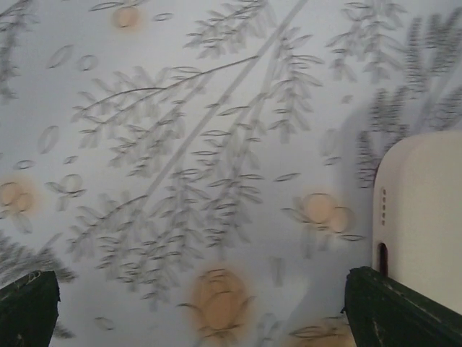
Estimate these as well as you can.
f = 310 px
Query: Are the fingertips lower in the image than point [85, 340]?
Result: no
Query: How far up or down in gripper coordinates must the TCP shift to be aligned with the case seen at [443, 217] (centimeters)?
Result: 2.0 cm up
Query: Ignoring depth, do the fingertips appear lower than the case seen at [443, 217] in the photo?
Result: yes
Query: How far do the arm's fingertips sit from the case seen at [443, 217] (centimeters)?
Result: approximately 7.6 cm
